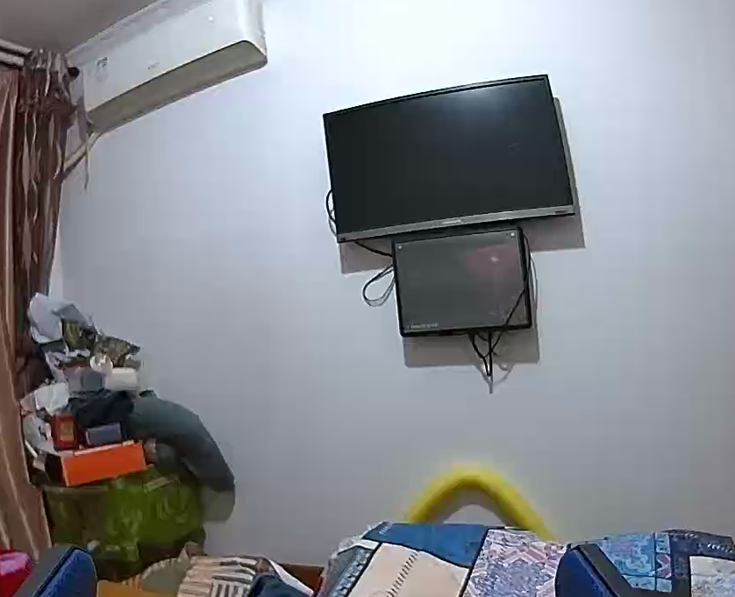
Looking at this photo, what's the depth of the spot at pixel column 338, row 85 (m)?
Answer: 1.75 meters
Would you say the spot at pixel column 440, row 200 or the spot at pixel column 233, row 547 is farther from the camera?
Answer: the spot at pixel column 233, row 547
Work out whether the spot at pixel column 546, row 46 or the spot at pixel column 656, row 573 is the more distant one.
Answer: the spot at pixel column 546, row 46
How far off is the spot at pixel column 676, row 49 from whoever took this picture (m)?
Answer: 1.40 meters
